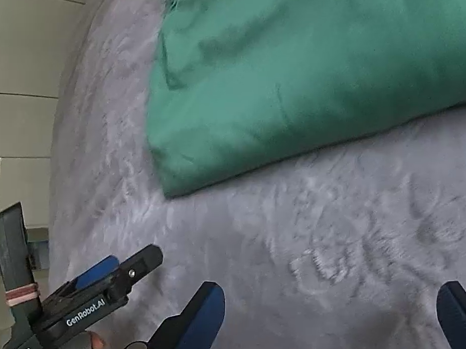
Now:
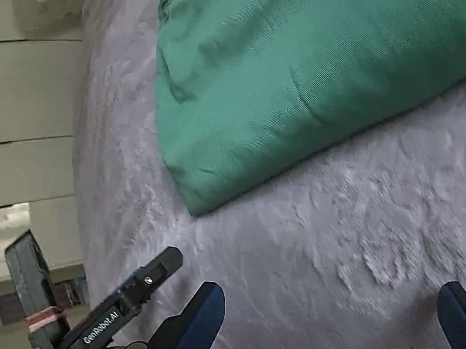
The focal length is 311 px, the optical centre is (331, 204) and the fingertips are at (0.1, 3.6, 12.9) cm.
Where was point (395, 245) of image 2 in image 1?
[340, 246]
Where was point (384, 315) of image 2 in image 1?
[325, 306]
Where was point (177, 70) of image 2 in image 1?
[174, 59]
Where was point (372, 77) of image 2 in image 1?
[344, 104]
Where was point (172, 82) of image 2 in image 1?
[168, 69]
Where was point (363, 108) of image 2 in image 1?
[332, 128]
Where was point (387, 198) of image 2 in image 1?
[340, 206]
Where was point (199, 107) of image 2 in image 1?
[190, 99]
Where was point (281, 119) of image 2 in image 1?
[262, 125]
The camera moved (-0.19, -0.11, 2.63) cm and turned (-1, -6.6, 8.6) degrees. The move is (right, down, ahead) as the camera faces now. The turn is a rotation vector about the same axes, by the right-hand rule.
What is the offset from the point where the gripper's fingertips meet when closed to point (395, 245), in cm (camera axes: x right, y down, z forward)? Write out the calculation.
In image 1: (340, 246)
Lens distortion: small
Corrected for the turn = (340, 246) rotated by (1, 6.6, -8.6) degrees = (382, 236)
Disparity in x = 382 - 395 = -13 px
Pixels from centre = 382 - 331 = 51 px
Depth = (focal length * move right - pixels from centre * move ahead) / disparity = (311 * (-0.19) - 51 * 2.63) / (-13) = (-59.09 - 134.13) / (-13) = -193.22 / (-13) = 14.9 cm
Right of the camera = (x - centre x) * depth / focal length = (395 - 331) * 14.9 / 311 = 3.1 cm
Down from the camera = (y - centre y) * depth / focal length = (245 - 204) * 14.9 / 311 = 2.0 cm
From the fingertips = (right, down, depth) - fingertips = (3.1, 2.0, 14.9) - (0.1, 3.6, 12.9) = (3.0, -1.6, 2.0) cm
Between the fingers? no
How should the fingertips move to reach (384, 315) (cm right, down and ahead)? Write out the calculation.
In image 1: (325, 306)
Lens distortion: small
Corrected for the turn = (325, 306) rotated by (1, 6.6, -8.6) degrees = (376, 298)
Disparity in y = 298 - 315 = -17 px
Pixels from centre = 298 - 204 = 94 px
Depth = (focal length * move down - pixels from centre * move ahead) / disparity = (311 * (-0.11) - 94 * 2.63) / (-17) = (-34.21 - 247.22) / (-17) = -281.43 / (-17) = 16.6 cm
Right of the camera: about 3.0 cm
Down from the camera: about 6.2 cm
From the fingertips = (right, down, depth) - fingertips = (3.0, 6.2, 16.6) - (0.1, 3.6, 12.9) = (2.9, 2.6, 3.7) cm
Between the fingers? no
